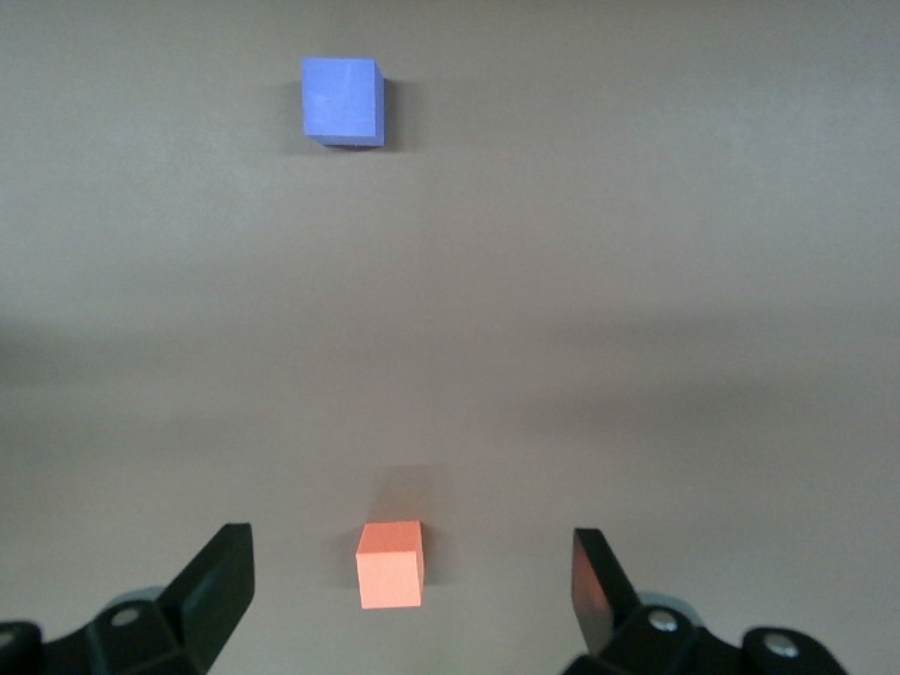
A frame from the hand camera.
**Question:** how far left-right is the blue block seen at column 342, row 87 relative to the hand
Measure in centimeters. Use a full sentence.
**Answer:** The left-right offset of the blue block seen at column 342, row 87 with respect to the end effector is 8cm left.

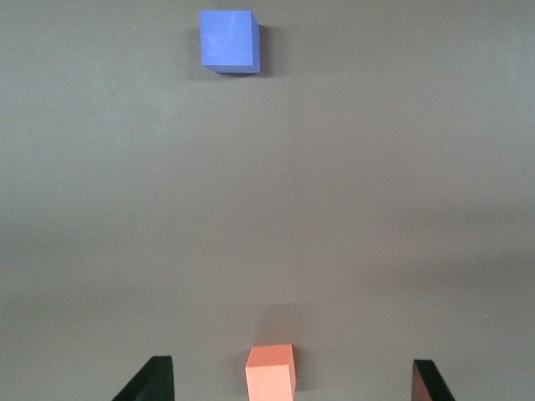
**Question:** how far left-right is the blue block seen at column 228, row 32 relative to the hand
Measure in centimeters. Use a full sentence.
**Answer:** The left-right offset of the blue block seen at column 228, row 32 with respect to the end effector is 10cm left.

